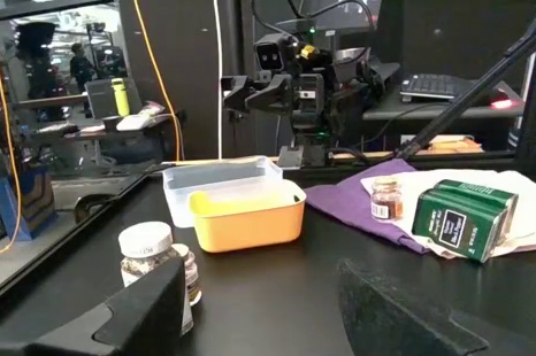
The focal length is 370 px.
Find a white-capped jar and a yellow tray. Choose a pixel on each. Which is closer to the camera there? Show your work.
White-capped jar: at (145, 239), depth ≈ 31.3 cm
Yellow tray: at (247, 222), depth ≈ 47.1 cm
Comparison: 31.3 < 47.1
Answer: white-capped jar
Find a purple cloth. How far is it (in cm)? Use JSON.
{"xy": [342, 200], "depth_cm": 59.8}
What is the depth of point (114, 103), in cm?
266.2
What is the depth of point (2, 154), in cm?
247.0
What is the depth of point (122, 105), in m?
2.586
